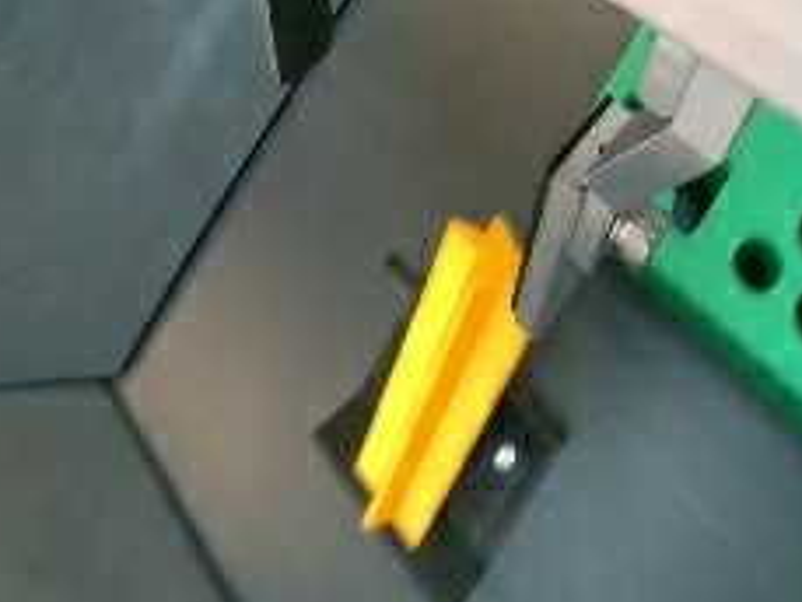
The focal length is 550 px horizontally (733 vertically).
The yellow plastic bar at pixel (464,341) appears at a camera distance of 25.5 cm.
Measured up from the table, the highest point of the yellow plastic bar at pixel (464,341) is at 13.2 cm.
